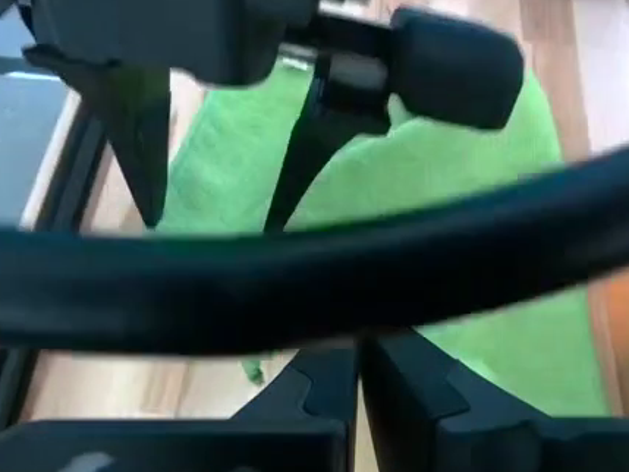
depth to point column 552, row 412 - 27.6 centimeters.
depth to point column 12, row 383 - 28.1 centimeters.
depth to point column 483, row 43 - 14.5 centimeters.
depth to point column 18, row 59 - 152.3 centimeters.
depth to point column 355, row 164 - 31.6 centimeters.
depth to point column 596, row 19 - 39.7 centimeters.
